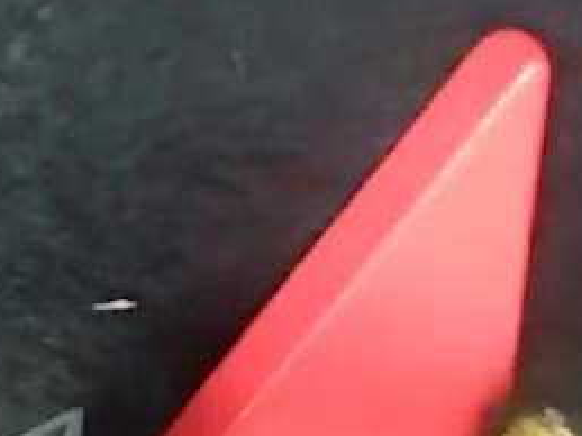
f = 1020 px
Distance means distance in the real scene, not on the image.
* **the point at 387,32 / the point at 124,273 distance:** 36 mm
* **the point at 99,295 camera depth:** 107 mm
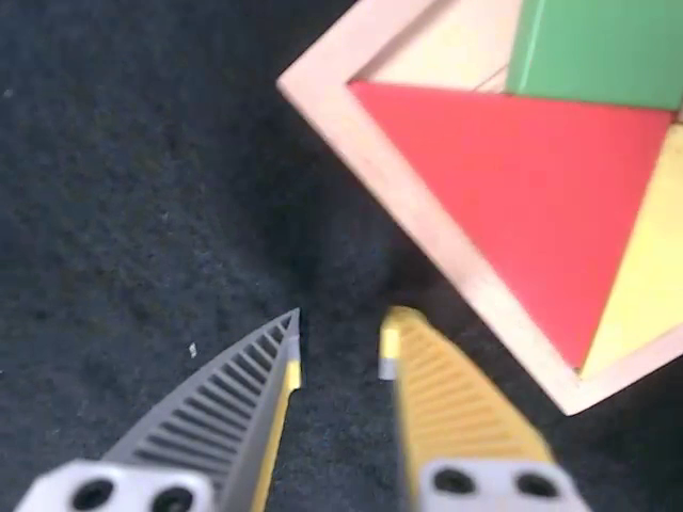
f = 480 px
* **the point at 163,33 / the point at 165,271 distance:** 56 mm
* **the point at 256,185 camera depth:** 114 mm
